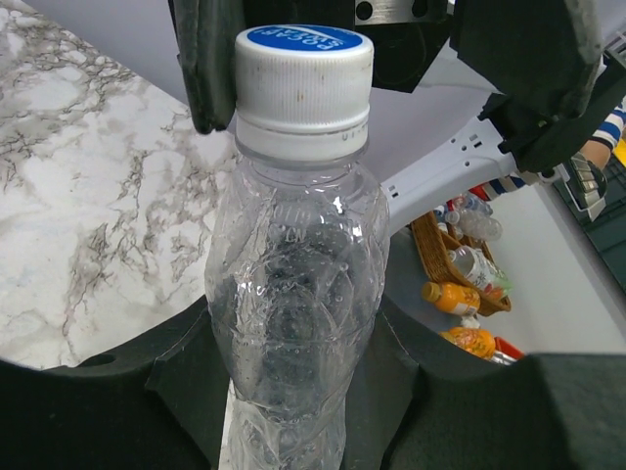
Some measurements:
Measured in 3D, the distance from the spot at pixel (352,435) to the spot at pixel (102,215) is 41.3 centimetres.
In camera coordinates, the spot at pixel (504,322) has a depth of 108.9 centimetres.
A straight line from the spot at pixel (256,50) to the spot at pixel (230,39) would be 1.4 centimetres long.
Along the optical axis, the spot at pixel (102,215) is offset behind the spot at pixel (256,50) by 36.6 centimetres.
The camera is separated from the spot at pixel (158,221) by 48.3 centimetres.
